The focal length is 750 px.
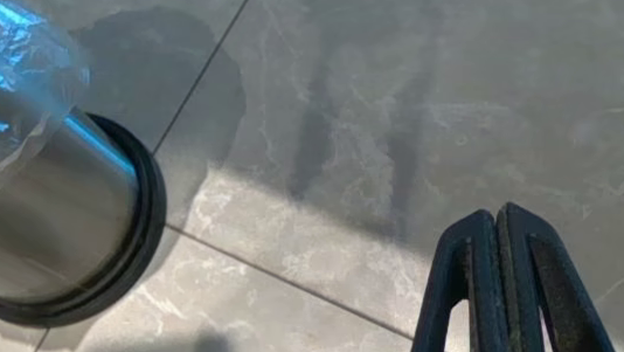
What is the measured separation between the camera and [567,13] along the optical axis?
2.481ft

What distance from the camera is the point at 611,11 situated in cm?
74.5

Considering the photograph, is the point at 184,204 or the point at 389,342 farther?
the point at 184,204

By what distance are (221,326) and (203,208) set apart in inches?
4.79

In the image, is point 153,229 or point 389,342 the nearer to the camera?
point 389,342

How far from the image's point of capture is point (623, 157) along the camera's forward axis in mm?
684

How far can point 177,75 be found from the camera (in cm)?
83.8

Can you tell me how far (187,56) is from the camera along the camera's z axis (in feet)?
2.769

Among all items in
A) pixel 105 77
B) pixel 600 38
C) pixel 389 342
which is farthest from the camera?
pixel 105 77

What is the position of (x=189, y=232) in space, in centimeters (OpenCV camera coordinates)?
(-11.6, 5.7, 76.8)

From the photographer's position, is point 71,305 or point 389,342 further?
point 71,305

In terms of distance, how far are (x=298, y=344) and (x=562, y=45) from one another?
0.393 m

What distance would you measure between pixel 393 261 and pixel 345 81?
0.199m

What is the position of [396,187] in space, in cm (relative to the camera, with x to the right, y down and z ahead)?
(8.4, 1.2, 73.1)

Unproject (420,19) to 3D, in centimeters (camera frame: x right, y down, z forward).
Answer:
(11.4, -16.0, 79.5)

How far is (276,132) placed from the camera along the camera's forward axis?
785 mm

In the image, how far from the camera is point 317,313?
2.307 ft

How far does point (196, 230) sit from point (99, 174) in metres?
0.109

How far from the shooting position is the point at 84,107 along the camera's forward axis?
0.840 metres

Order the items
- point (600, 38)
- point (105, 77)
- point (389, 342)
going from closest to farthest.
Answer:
point (389, 342) < point (600, 38) < point (105, 77)

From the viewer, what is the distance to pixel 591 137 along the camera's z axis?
2.298 ft

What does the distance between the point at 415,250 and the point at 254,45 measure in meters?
0.287

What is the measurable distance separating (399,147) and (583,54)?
207 millimetres
